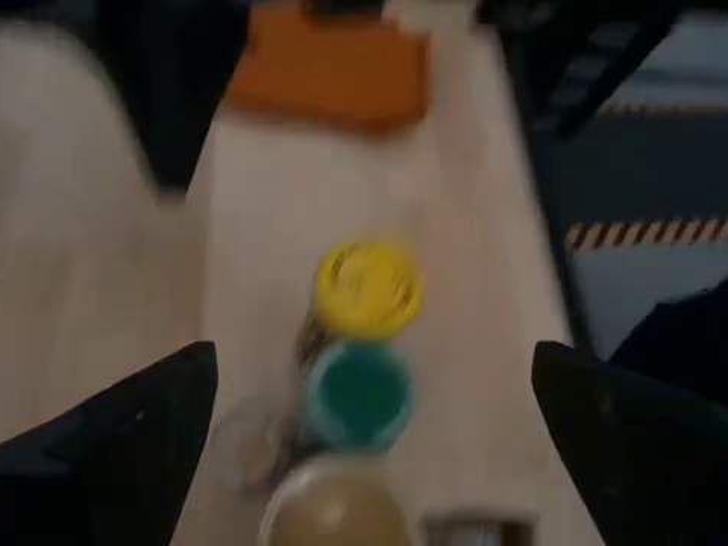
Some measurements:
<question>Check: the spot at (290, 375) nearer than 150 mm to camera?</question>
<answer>no</answer>
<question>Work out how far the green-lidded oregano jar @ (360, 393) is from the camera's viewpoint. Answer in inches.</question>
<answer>The depth is 7.2 in.</answer>
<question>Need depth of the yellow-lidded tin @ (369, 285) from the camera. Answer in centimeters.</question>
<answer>Depth: 20.2 cm.</answer>
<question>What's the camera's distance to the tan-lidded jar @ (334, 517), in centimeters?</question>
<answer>It's roughly 16.1 cm from the lens.</answer>
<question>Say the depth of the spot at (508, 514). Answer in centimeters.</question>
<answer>It's about 28.1 cm away.</answer>
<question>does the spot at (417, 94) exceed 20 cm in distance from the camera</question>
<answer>yes</answer>
